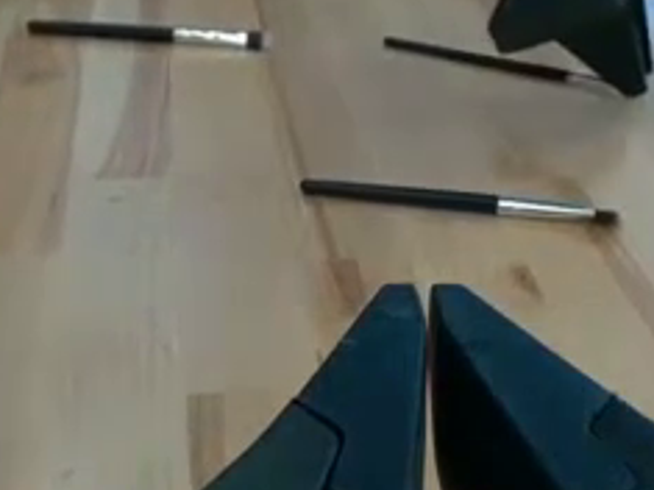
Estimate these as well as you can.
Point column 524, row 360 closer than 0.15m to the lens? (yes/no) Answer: yes
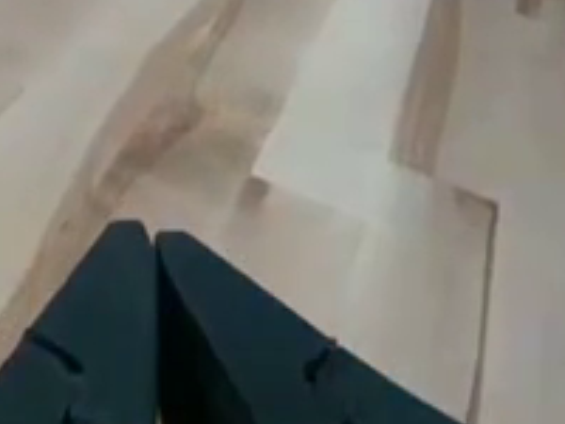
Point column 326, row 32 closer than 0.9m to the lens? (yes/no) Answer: yes
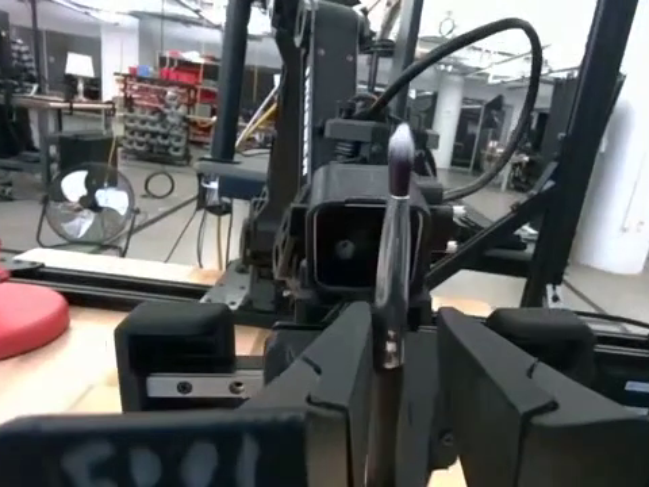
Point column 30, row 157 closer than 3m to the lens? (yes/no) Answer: no
